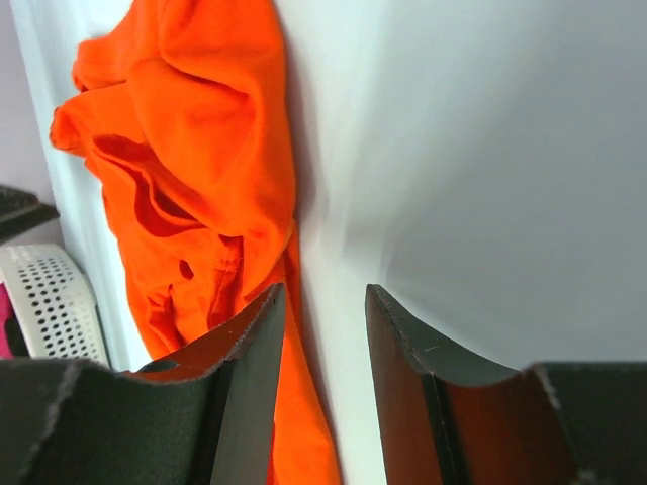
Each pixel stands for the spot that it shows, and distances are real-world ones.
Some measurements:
point (x=475, y=52) ↔ point (x=24, y=350) distance: 605 mm.
distance from camera to point (x=18, y=304): 475 mm.
d(point (x=70, y=162), point (x=18, y=304)): 185 mm.
farther from viewpoint point (x=70, y=162) vs point (x=521, y=190): Point (x=70, y=162).
3D distance between point (x=261, y=146) and point (x=291, y=113): 36 mm.
camera depth of point (x=475, y=52): 124 mm.
far object point (x=261, y=146) vs point (x=291, y=113): Point (x=291, y=113).
